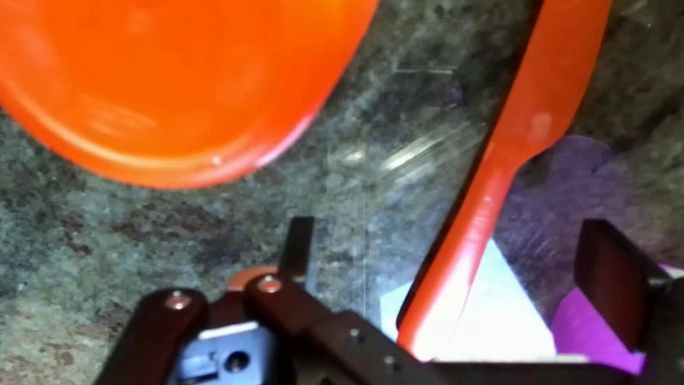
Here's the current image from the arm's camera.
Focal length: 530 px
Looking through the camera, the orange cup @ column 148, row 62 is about 76 millimetres away.
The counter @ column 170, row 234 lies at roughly 194 millimetres from the camera.
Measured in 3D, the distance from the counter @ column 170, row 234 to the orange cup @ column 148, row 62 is 128 millimetres.
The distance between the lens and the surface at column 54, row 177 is 184 millimetres.
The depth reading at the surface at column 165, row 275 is 204 millimetres.
